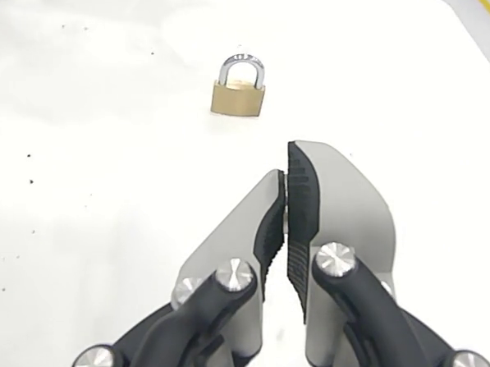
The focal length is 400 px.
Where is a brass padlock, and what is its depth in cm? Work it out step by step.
Location: (235, 97)
Edges: (216, 81), (264, 87)
Apparent size = √((264 - 216)² + (87 - 81)²) = 48 px
True size ≈ 4.1 cm
Depth = focal length × true size / apparent size = 400 × 4.1 / 48 = 34.2 cm
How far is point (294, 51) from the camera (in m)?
0.42
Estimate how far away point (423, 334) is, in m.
0.08
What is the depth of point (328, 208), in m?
0.10
